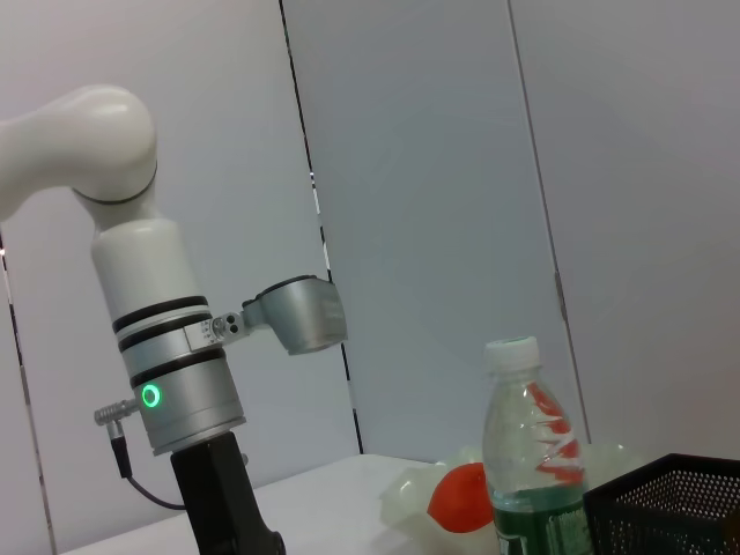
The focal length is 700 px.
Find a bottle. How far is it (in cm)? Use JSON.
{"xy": [535, 476], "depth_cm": 40.4}
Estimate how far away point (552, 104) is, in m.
0.66
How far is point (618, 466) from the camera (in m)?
0.58
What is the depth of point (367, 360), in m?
0.96
